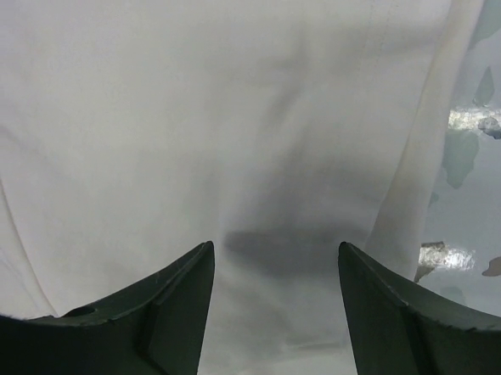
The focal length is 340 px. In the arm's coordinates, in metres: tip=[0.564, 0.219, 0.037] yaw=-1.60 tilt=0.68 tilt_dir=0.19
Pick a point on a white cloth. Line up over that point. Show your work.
White cloth: pixel (168, 125)
Spot straight below the gripper: (281, 239)
Offset right in the picture ≈ -0.054 m
Offset up in the picture ≈ 0.055 m
Picture right, in the arm's axes = (cos(yaw), sin(yaw)) = (cos(-1.60), sin(-1.60)) = (-0.029, -1.000)
Picture up, in the arm's axes = (-sin(yaw), cos(yaw)) = (1.000, -0.029)
Move = offset right * picture right + offset up * picture up = -0.054 * (-0.029, -1.000) + 0.055 * (1.000, -0.029) = (0.057, 0.052) m
New position = tip + move = (0.564, 0.219) + (0.057, 0.052) = (0.621, 0.271) m
Distance to move = sqrt(0.057^2 + 0.052^2) = 0.077 m
Lined up already (within 0.02 m)? 0.077 >= 0.02, so no
